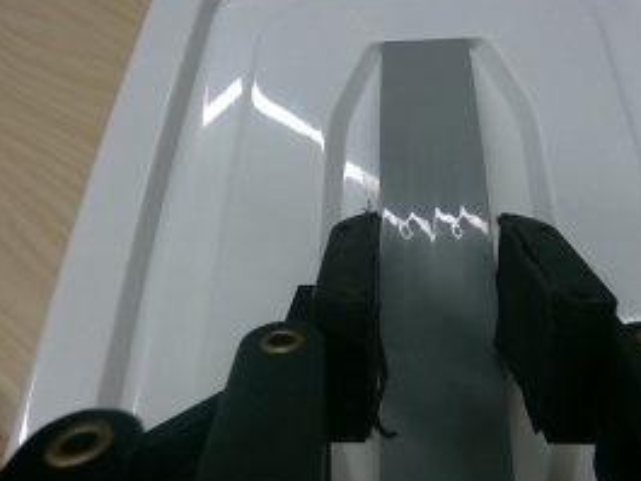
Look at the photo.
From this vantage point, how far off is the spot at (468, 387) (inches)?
3.5 in
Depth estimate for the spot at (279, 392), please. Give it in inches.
2.4 in
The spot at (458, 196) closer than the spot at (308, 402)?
nope
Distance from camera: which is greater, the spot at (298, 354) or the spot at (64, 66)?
the spot at (64, 66)
